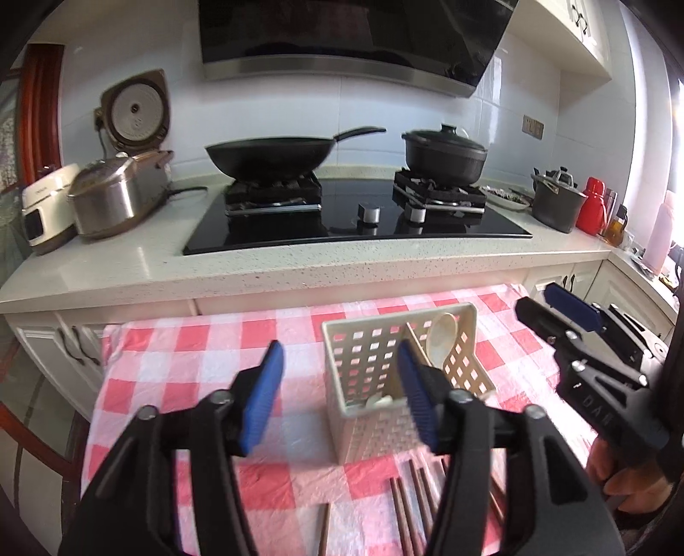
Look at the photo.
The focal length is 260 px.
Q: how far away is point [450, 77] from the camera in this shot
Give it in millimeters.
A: 637mm or so.
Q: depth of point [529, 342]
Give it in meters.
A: Close to 0.386m.
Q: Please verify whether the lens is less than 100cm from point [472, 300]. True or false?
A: True
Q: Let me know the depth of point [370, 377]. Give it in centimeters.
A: 26.1cm, roughly.
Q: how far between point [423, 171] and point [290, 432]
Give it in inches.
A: Roughly 25.2in.
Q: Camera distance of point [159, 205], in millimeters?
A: About 604mm from the camera.
